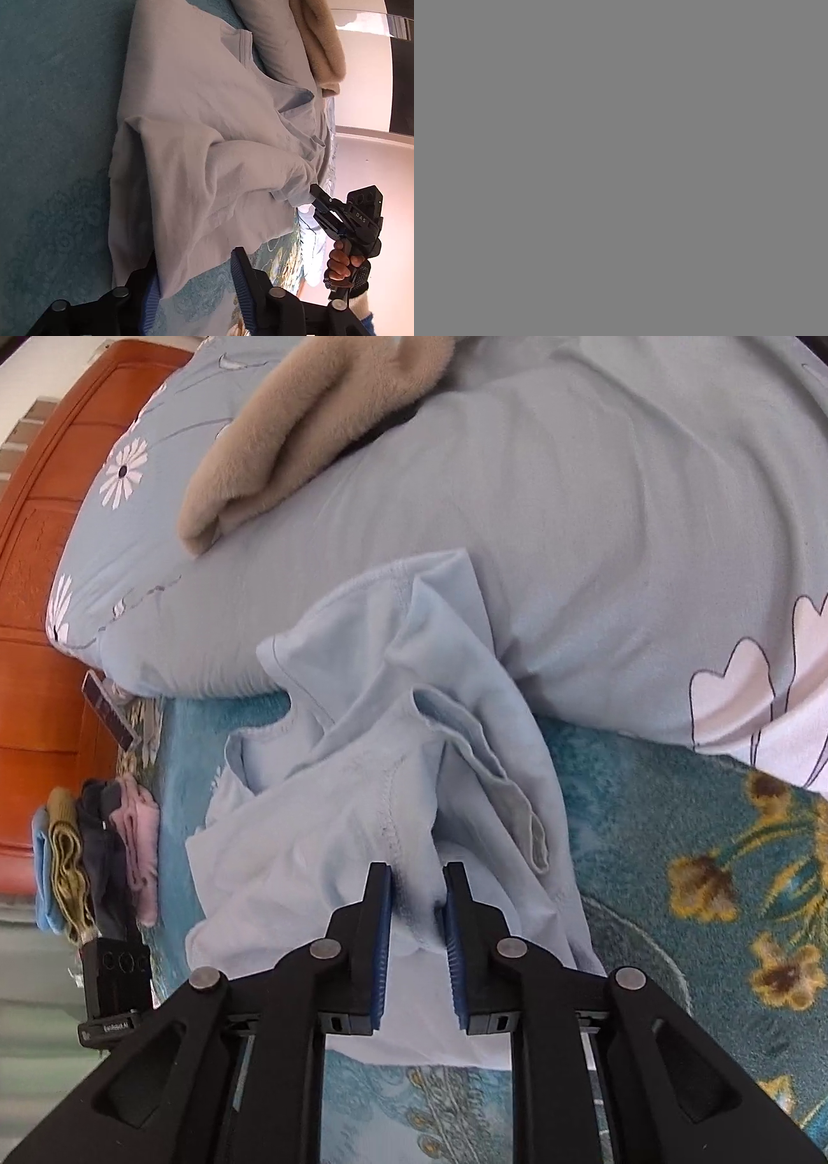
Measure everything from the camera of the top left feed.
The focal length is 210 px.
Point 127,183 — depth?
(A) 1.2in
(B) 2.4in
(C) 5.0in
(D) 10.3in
(C) 5.0in
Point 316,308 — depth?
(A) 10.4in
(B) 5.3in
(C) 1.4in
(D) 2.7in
(D) 2.7in
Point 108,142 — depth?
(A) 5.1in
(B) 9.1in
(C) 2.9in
(A) 5.1in
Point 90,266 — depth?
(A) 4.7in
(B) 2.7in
(A) 4.7in
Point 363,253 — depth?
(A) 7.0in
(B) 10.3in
(B) 10.3in
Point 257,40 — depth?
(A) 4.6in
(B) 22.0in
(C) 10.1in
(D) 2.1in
(C) 10.1in
